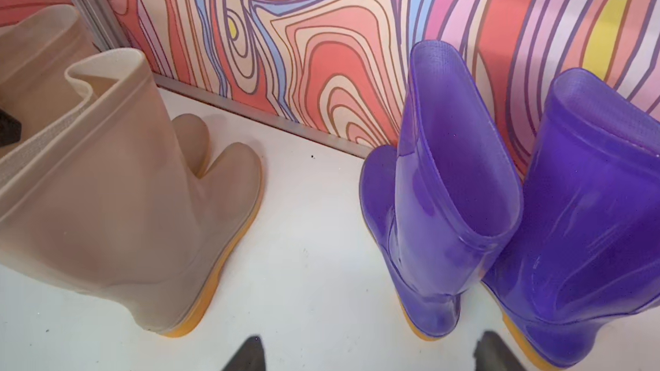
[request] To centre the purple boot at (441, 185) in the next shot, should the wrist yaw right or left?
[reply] Right.
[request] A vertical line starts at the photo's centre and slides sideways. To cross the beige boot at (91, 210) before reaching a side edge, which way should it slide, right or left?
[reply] Left.
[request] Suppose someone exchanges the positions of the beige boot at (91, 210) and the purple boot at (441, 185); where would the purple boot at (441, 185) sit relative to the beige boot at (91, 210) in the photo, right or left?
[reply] Left.
